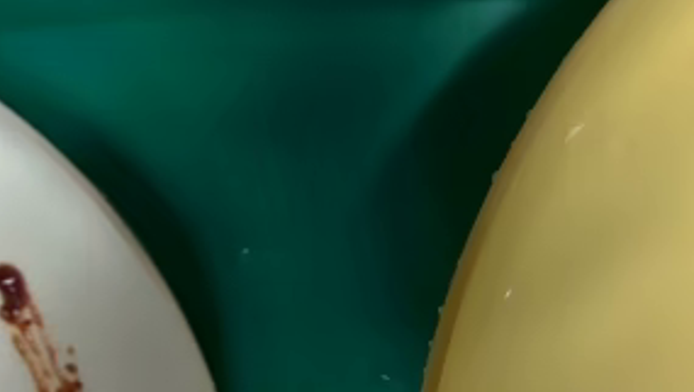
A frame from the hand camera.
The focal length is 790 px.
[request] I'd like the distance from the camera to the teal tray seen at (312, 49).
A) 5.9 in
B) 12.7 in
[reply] A
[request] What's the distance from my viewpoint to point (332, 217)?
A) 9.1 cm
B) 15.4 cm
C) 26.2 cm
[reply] B
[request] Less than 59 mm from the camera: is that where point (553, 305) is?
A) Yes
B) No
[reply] B
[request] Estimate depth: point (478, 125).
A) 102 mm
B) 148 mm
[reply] B
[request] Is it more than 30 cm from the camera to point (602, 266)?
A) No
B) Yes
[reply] A
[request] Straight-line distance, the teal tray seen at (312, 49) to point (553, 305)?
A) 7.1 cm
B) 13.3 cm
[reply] A
